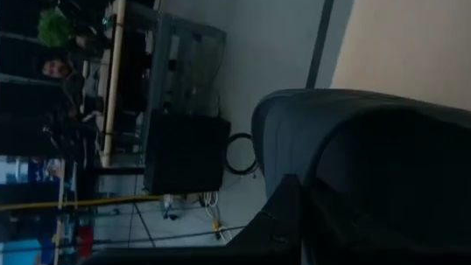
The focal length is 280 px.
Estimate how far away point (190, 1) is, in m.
2.919
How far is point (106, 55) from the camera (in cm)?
210.5
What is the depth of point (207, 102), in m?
2.495
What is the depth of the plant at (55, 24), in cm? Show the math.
True size ≈ 25.8 cm
Endpoints: (55, 9), (55, 46)
Size in the image = 46 - 9 = 37 px
Distance = focal length × true size / size in the image = 280 × 25.8 / 37 = 195.2 cm
